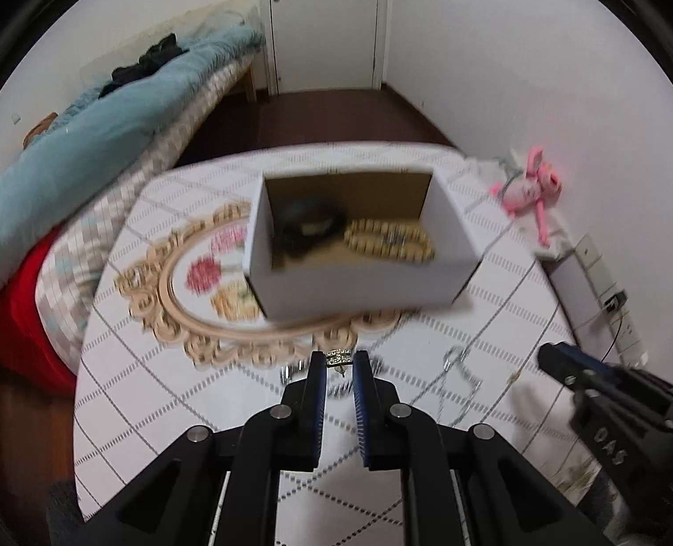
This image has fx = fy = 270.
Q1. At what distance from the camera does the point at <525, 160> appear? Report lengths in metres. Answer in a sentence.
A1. The depth is 0.698 m.

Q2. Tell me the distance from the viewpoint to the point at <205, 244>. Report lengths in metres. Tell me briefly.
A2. Around 0.285 m.

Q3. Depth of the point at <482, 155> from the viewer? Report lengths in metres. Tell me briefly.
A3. About 0.964 m from the camera.

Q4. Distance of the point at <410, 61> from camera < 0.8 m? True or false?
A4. false

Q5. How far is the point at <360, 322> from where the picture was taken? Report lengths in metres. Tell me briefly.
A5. Around 0.233 m.

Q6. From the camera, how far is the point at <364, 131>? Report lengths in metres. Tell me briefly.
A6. Looks like 1.358 m.

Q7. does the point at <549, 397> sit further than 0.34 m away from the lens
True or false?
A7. false

